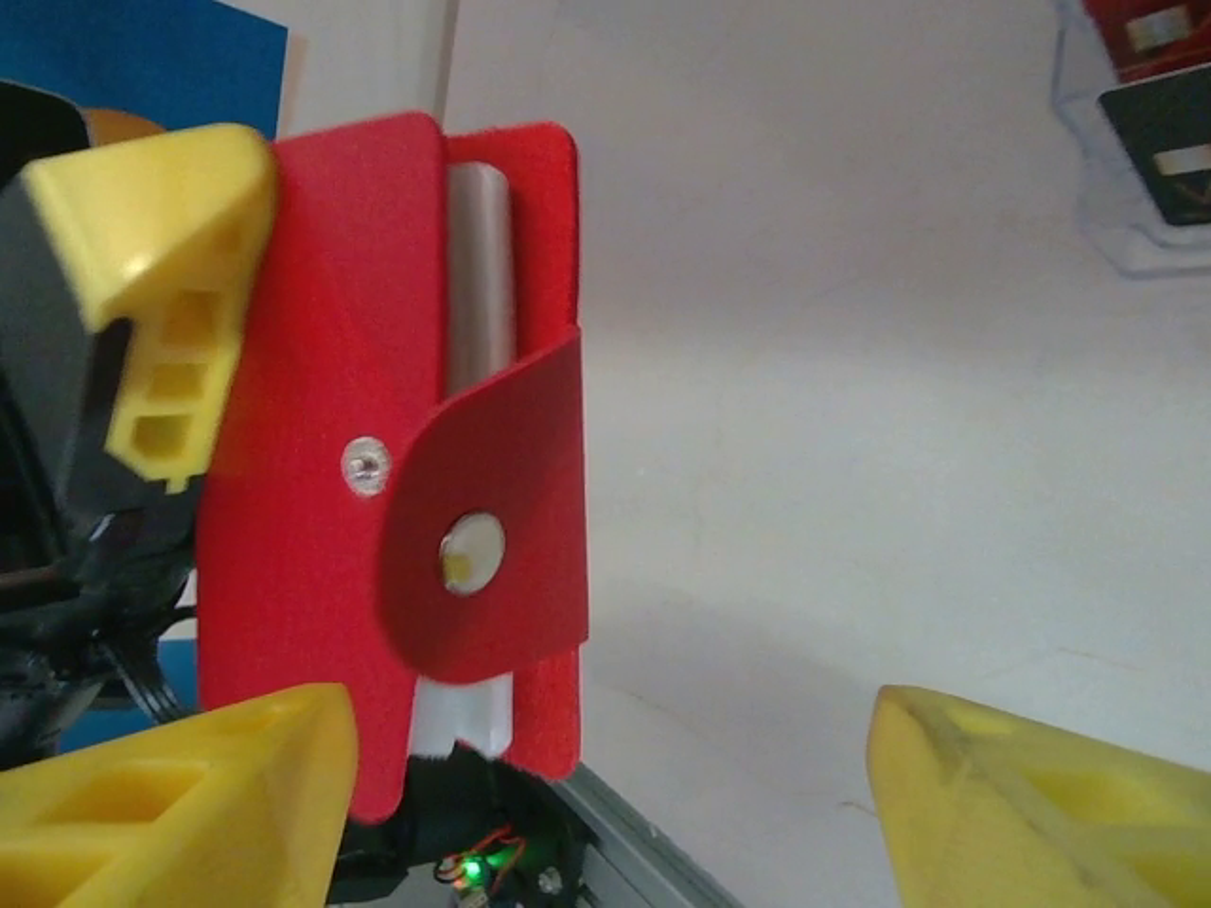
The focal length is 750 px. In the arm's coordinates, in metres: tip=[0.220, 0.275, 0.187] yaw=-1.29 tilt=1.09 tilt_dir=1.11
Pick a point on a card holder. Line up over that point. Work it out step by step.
Card holder: pixel (322, 568)
Spot straight below the gripper: (1160, 652)
Offset right in the picture ~ -0.049 m
Offset up in the picture ~ 0.019 m
Picture right, in the arm's axes = (cos(yaw), sin(yaw)) = (cos(-1.29), sin(-1.29)) = (0.277, -0.961)
Picture up, in the arm's axes = (-sin(yaw), cos(yaw)) = (0.961, 0.277)
Move = offset right * picture right + offset up * picture up = -0.049 * (0.277, -0.961) + 0.019 * (0.961, 0.277) = (0.005, 0.052) m
New position = tip + move = (0.220, 0.275) + (0.005, 0.052) = (0.225, 0.327) m
Distance to move = sqrt(0.005**2 + 0.052**2) = 0.052 m
Lined up before moving (within 0.02 m)? 0.052 >= 0.02, so no
